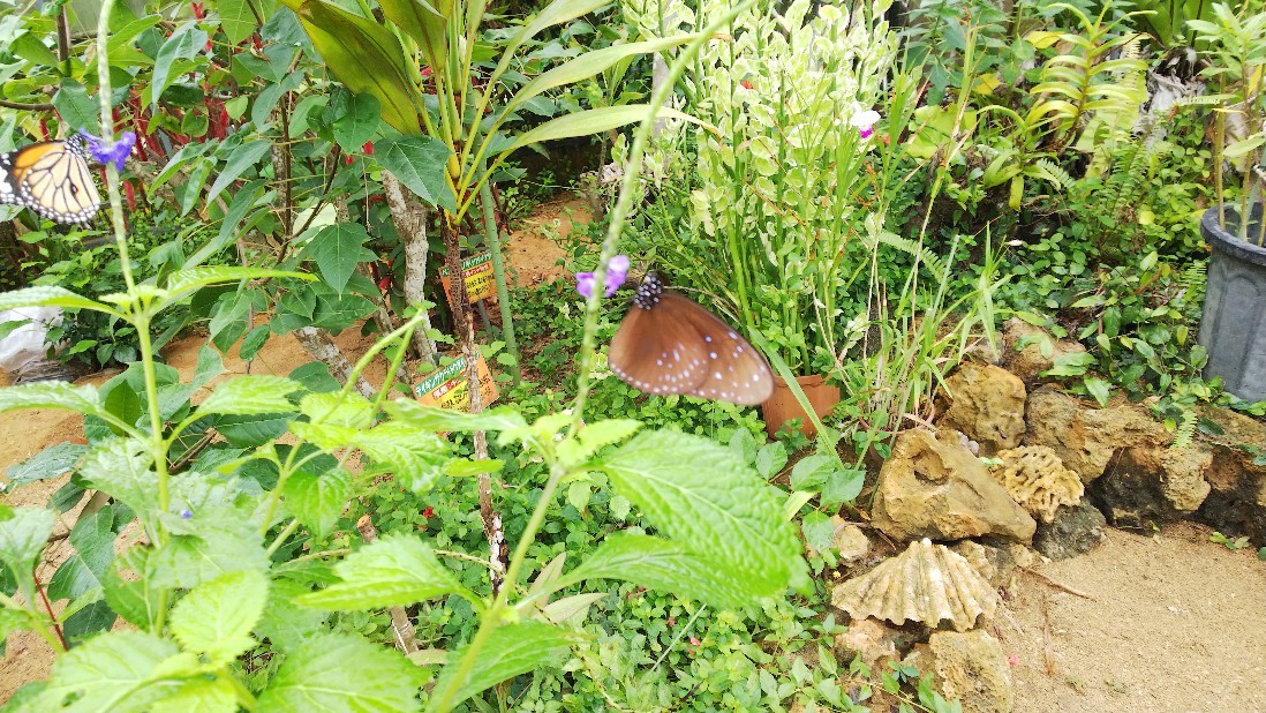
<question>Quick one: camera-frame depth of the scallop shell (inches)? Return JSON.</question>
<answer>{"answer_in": 43.6}</answer>
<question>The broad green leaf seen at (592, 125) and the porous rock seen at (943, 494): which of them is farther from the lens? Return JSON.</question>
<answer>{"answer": "porous rock"}</answer>
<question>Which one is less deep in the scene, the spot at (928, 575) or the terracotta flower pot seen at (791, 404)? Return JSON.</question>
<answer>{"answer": "spot at (928, 575)"}</answer>
